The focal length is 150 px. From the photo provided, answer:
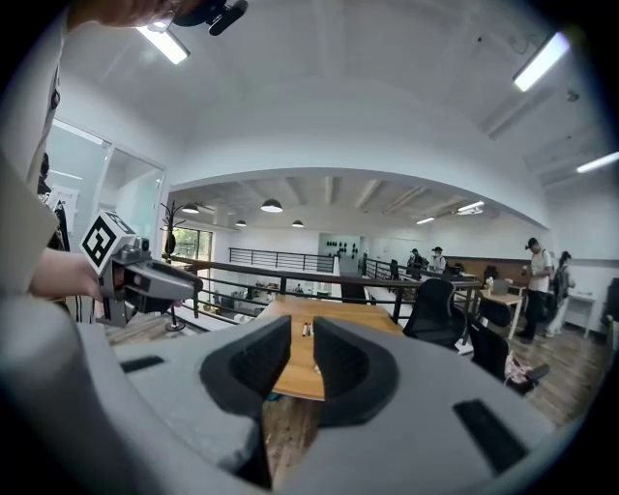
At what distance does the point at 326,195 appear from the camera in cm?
545.2

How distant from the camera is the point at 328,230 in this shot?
21.699ft

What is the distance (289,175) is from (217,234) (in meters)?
6.252

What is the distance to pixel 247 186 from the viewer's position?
14.837 feet

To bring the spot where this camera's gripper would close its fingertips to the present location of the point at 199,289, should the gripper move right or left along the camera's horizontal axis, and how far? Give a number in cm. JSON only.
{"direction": "left", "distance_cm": 17.1}

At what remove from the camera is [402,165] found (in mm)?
1347

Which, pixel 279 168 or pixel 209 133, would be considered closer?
pixel 279 168

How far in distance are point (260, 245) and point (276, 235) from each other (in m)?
0.916

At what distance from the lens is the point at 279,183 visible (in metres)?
4.607

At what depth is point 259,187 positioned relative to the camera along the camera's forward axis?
483.5cm

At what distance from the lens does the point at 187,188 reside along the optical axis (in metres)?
1.901

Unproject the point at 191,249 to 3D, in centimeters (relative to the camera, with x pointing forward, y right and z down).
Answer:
(540.4, -476.9, 18.1)

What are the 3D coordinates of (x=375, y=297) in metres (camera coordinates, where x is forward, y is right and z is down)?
(4.596, 2.534, 1.785)

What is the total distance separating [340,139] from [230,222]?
6.544 m

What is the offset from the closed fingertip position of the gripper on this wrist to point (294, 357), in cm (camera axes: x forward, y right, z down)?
(48.7, -3.0, 47.5)

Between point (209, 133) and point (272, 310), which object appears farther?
point (209, 133)

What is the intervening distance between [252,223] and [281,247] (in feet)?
6.035

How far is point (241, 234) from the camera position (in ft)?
23.328

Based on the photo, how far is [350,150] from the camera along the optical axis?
1.425 metres

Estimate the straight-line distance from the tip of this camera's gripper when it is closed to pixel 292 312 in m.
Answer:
1.076

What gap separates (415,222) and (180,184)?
8.455 m

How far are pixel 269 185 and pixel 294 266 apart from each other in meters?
3.815

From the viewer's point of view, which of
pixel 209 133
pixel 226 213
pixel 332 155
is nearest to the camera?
pixel 332 155

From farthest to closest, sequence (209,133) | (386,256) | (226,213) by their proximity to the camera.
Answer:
(386,256)
(226,213)
(209,133)

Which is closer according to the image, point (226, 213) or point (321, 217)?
point (226, 213)

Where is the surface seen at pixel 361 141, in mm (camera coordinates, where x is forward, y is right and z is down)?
(1413, 679, -1201)

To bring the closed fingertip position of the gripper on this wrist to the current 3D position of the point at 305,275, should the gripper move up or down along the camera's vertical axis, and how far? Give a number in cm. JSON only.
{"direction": "down", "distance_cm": 26.1}
